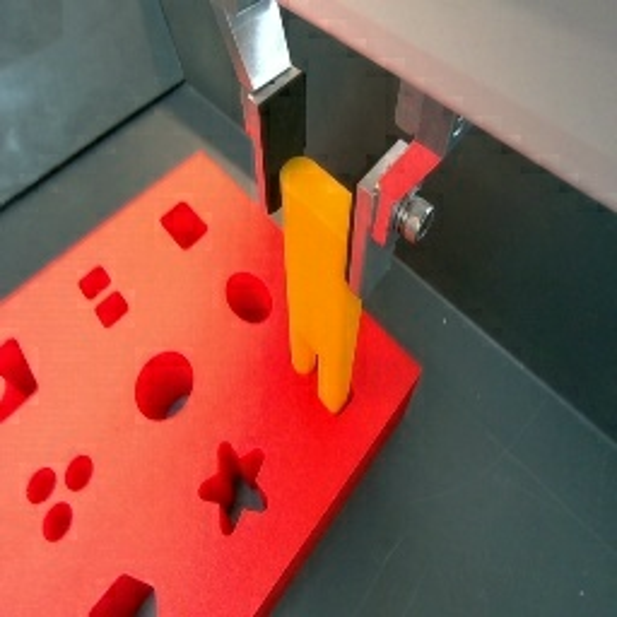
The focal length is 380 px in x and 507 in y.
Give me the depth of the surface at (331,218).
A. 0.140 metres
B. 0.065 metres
A
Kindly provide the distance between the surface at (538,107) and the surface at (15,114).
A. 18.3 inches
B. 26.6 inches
A
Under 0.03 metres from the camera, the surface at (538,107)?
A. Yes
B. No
B
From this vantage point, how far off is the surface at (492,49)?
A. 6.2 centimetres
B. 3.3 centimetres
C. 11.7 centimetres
A
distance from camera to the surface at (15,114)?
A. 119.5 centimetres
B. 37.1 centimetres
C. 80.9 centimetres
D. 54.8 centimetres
B
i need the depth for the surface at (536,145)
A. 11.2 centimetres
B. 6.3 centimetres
B
